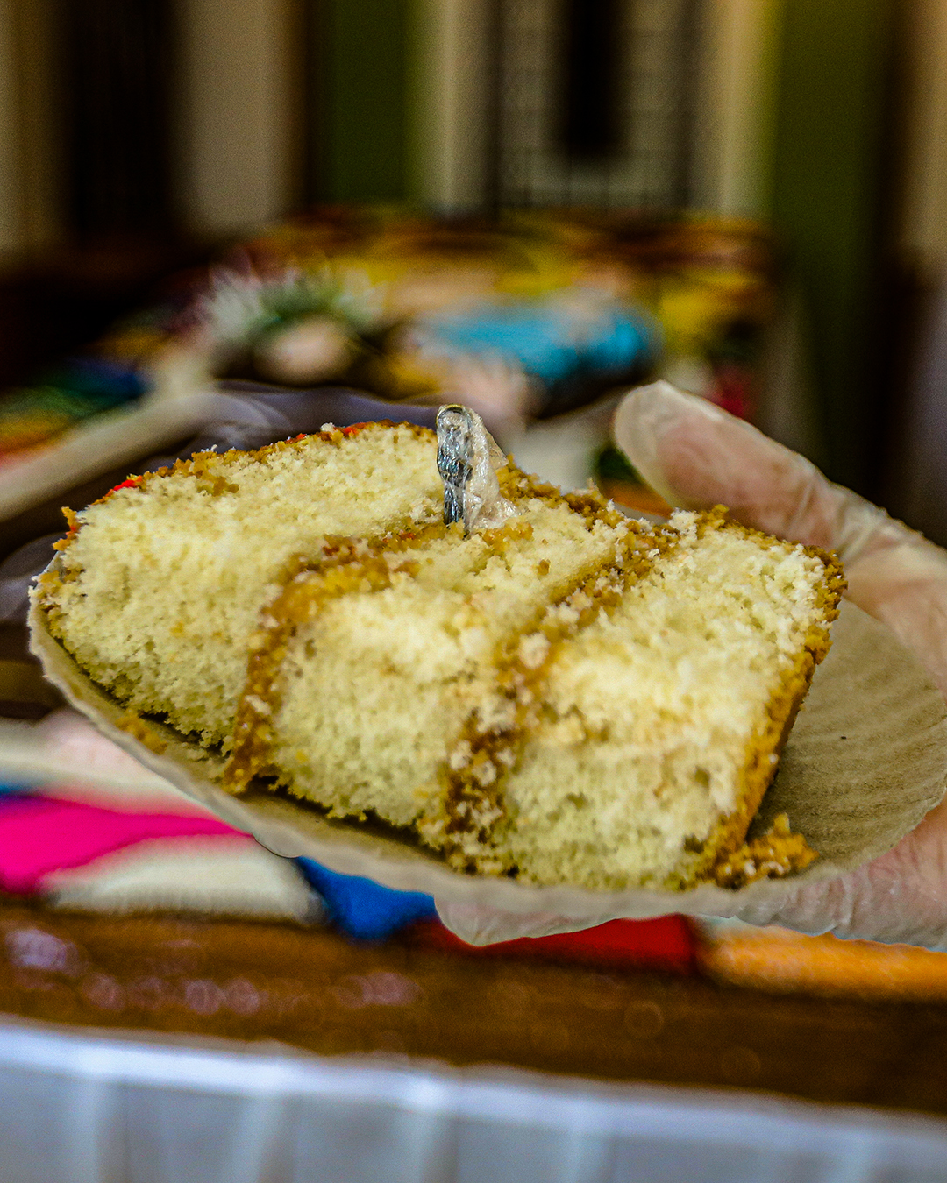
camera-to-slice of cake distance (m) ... 0.203
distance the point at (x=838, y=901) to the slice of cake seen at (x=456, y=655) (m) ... 0.100
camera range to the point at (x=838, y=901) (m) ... 0.256
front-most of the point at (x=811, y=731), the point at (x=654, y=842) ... point at (x=654, y=842)
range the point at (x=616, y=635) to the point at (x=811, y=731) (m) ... 0.050
